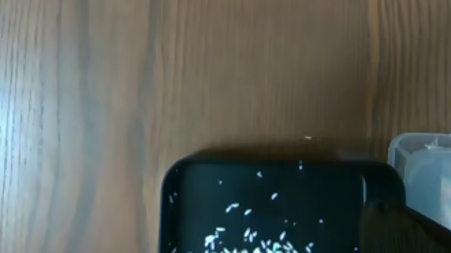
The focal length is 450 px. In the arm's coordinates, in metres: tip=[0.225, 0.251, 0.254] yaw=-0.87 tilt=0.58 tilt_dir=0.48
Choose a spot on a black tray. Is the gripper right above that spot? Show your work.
Black tray: at (324, 189)
Spot straight below the gripper: (123, 144)
Gap right in the image ≈ 0.168 m
Gap up in the image ≈ -0.037 m
Image right, in the arm's axes = (cos(yaw), sin(yaw)) = (cos(-0.87), sin(-0.87)) = (0.645, -0.764)
Image up, in the arm's axes = (-sin(yaw), cos(yaw)) = (0.764, 0.645)
Move = gap right × image right + gap up × image up = 0.168 × (0.645, -0.764) + (-0.037) × (0.764, 0.645) = (0.080, -0.152) m
Target = tip + move = (0.225, 0.251) + (0.080, -0.152) = (0.305, 0.099) m
Length of the move = √(0.080² + (-0.152)²) = 0.172 m
Lined up (within 0.02 m)? 0.172 ≥ 0.02, so no
